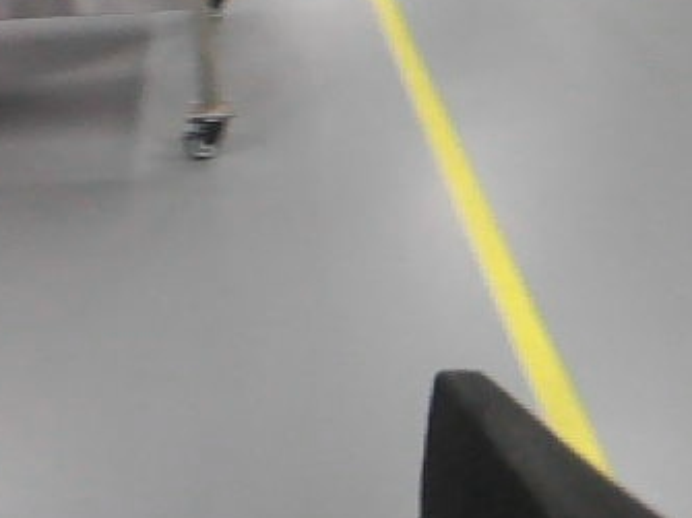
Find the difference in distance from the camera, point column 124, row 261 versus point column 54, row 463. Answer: 0.4 m
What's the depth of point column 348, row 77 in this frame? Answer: 2.4 m
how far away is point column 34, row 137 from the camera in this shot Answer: 2.2 m
